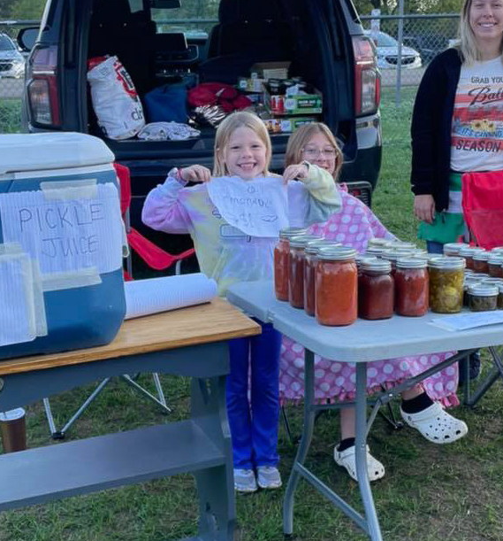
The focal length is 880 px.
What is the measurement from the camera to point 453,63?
323 centimetres

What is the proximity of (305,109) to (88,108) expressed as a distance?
44.4 inches

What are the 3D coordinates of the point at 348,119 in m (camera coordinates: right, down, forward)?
(0.49, -0.75, 4.36)

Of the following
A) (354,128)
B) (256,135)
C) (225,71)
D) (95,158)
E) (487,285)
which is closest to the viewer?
(95,158)

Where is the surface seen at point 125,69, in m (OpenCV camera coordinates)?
(-0.73, -1.16, 5.11)

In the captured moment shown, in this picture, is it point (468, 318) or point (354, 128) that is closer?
point (468, 318)

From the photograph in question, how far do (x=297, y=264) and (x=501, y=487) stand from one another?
1140mm

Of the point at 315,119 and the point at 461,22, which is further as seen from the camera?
the point at 315,119

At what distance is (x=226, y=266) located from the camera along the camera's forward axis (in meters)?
2.88

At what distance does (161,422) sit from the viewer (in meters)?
3.39

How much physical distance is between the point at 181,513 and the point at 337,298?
102cm

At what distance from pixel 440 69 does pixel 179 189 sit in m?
1.11

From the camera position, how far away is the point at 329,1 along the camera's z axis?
4.36m

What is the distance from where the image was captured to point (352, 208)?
3093 millimetres

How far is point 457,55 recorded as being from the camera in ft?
10.6

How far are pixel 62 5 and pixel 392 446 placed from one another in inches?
100

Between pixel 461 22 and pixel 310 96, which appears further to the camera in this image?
pixel 310 96

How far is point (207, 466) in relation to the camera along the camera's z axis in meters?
2.17

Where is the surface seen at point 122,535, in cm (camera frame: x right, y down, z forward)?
(-37, 77, 261)

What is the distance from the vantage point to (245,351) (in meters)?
2.82

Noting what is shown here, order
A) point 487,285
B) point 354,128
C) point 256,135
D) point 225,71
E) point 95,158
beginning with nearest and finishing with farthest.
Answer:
point 95,158 < point 487,285 < point 256,135 < point 354,128 < point 225,71

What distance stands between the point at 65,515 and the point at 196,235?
960 millimetres

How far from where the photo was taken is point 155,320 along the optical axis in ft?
7.18
